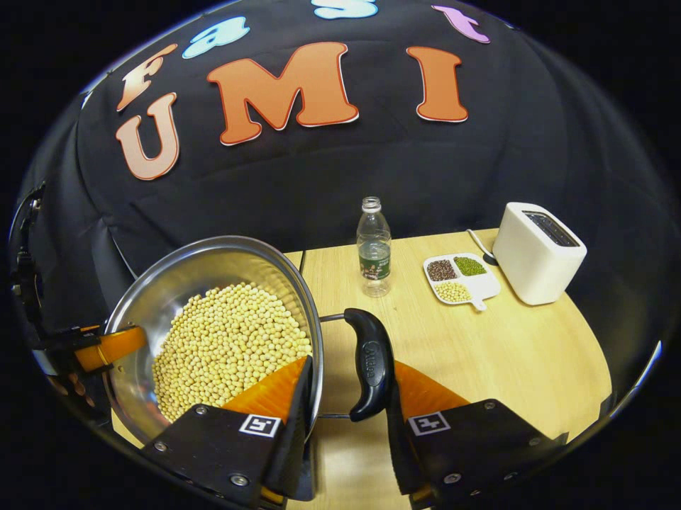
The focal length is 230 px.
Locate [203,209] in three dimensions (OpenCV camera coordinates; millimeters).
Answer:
(-447, -183, 663)

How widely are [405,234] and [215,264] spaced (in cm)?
67.7

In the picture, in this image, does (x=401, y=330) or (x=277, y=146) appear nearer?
(x=401, y=330)

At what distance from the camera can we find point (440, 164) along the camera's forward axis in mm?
625

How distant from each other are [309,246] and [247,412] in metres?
0.728

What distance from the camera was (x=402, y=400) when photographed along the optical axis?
0.270 feet

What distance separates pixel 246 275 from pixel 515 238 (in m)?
0.524

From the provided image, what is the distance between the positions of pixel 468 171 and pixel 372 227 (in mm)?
527

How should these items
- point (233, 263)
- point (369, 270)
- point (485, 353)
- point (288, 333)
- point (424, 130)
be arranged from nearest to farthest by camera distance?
point (288, 333), point (233, 263), point (485, 353), point (369, 270), point (424, 130)

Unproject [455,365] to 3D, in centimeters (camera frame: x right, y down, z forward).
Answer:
(17.5, 18.2, 28.3)

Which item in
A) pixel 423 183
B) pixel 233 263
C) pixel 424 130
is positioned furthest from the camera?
pixel 423 183

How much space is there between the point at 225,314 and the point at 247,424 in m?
0.178

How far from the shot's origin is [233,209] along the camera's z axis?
2.230ft

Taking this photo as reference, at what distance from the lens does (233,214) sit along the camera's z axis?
69.4 centimetres

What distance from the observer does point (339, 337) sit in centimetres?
36.7

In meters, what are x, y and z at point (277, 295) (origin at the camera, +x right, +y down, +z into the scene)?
(-0.060, 0.042, 0.214)

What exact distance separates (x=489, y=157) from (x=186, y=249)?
33.43 inches

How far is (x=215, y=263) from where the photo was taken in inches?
9.10

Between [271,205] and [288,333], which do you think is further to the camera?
[271,205]

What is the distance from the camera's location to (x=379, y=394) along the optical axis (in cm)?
10.0

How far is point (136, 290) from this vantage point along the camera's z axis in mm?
194

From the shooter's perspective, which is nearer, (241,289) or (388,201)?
(241,289)

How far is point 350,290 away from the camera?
476mm
